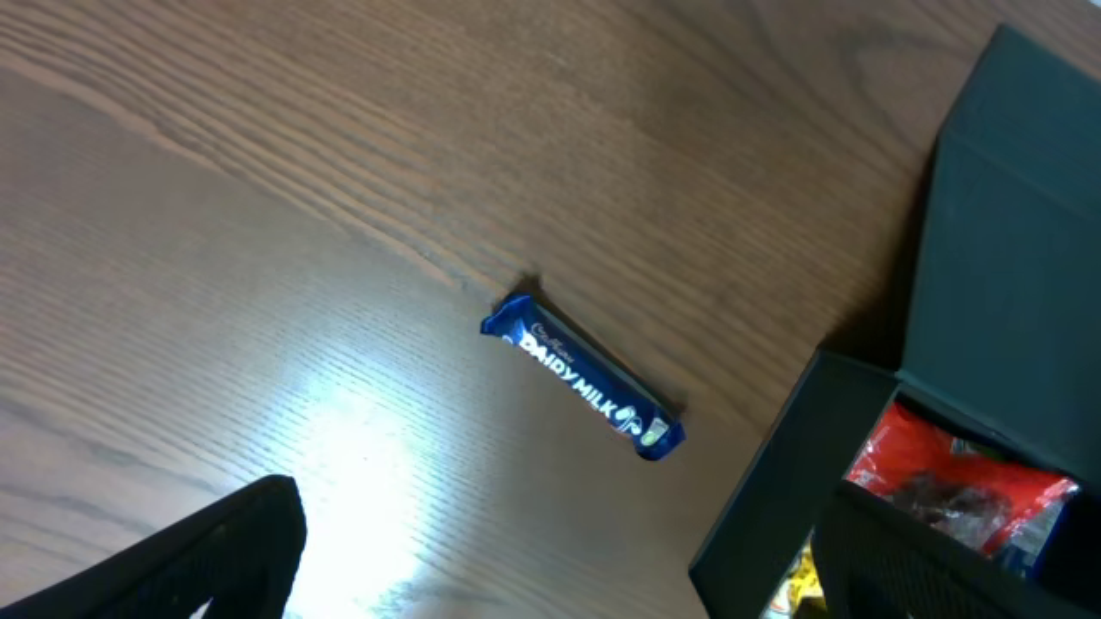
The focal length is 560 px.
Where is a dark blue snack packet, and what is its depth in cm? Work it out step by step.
Position in the image: (522, 324)
Edges: (499, 308), (674, 444)
Apparent size = √((674 − 499)² + (444 − 308)²) = 222 px
Physical size ≈ 14.0 cm
Distance from the camera = focal length × physical size ÷ apparent size = 560 × 14.0 ÷ 222 = 35.3 cm
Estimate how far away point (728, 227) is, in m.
0.36
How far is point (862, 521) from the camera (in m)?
0.08
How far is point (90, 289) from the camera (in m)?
0.34
